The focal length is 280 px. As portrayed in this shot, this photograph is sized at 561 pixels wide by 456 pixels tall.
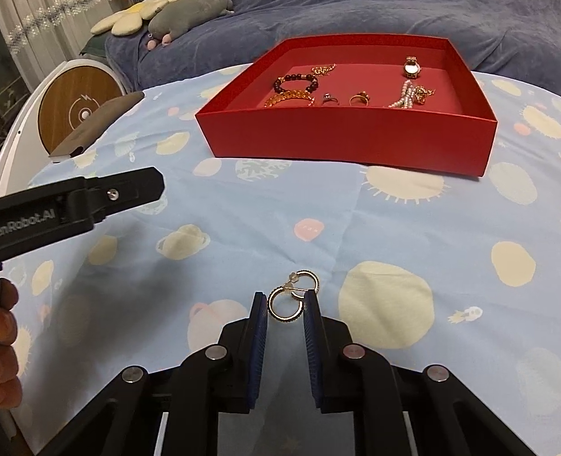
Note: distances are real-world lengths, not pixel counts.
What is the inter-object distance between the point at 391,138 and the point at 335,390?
0.17m

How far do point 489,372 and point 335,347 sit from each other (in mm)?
93

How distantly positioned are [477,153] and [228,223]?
0.19 m

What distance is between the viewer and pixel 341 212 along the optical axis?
7.17 inches

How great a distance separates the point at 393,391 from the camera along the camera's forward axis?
60 millimetres

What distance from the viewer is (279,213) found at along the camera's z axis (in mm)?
194

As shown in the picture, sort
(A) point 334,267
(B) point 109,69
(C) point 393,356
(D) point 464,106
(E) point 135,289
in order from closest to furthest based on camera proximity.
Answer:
(C) point 393,356
(A) point 334,267
(E) point 135,289
(D) point 464,106
(B) point 109,69

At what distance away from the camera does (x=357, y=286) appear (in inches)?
5.78

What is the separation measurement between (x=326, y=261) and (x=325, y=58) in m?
0.33

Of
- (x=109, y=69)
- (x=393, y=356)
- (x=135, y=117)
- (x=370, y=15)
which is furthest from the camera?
(x=109, y=69)

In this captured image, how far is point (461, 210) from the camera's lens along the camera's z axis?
0.16 meters

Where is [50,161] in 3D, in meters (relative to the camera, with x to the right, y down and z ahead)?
(-0.479, -0.138, 0.418)

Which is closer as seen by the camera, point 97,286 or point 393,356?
point 393,356

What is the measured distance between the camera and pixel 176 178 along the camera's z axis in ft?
0.83

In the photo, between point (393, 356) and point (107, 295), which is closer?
point (393, 356)

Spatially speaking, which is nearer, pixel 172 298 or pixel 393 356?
pixel 393 356

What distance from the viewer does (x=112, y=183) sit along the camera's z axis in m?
0.11

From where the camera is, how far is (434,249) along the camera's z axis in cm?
14.8

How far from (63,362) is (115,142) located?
1.065 ft

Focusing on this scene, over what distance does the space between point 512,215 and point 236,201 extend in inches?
8.22

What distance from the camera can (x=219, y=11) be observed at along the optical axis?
0.99 m

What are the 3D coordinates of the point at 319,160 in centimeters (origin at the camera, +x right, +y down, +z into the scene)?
(3.2, -5.5, 22.1)

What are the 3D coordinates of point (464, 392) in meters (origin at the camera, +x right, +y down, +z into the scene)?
(0.051, 0.046, 0.054)
